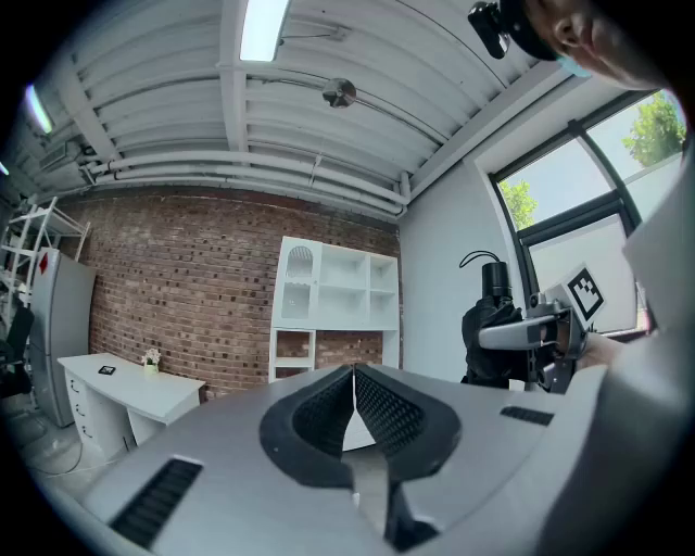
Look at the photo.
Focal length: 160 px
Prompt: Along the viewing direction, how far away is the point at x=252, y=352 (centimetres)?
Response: Roughly 113.7 centimetres from the viewpoint.

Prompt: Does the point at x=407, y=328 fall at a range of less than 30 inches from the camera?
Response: no

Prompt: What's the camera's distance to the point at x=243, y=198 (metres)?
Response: It's 1.365 metres away.

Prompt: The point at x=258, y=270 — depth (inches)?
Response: Looks like 51.0 inches.

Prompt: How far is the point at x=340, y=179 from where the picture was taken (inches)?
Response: Maybe 50.8 inches.

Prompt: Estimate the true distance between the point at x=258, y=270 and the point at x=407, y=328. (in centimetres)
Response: That's roughly 157.0 centimetres.

